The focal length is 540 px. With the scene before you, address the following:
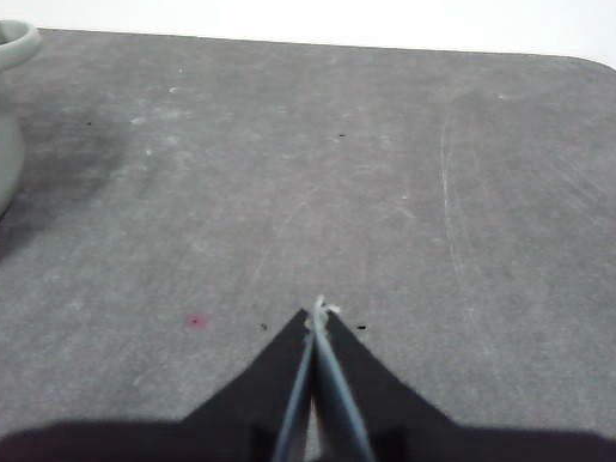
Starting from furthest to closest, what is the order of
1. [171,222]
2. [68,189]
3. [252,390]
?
[68,189]
[171,222]
[252,390]

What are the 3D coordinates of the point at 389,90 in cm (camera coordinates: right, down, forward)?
(9.0, -15.5, 58.9)

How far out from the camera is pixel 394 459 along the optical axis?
0.207ft

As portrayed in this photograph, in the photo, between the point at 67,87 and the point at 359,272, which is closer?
the point at 359,272

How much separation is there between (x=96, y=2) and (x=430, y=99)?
43.8 cm

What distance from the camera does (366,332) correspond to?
0.289 meters

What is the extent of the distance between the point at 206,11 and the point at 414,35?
269 mm

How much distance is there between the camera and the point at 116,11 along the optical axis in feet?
2.256

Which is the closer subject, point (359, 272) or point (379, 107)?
point (359, 272)

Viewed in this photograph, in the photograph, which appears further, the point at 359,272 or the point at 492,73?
the point at 492,73

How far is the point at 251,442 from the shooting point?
0.188ft

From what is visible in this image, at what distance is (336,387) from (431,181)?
0.348 metres

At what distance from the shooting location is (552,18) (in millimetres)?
669

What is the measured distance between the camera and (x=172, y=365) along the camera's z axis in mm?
266

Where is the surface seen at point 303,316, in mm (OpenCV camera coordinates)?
(-1, 20, 125)

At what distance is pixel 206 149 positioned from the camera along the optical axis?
45.2 centimetres

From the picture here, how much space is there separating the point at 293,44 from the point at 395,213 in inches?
16.12

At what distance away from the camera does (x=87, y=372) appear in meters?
0.260

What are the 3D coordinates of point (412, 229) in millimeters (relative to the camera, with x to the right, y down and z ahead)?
(72, -1, 369)

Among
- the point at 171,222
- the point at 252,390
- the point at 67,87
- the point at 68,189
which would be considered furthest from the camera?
the point at 67,87

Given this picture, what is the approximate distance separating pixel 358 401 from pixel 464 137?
44.5cm

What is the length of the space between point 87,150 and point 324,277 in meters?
0.238

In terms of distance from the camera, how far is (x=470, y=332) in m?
0.292
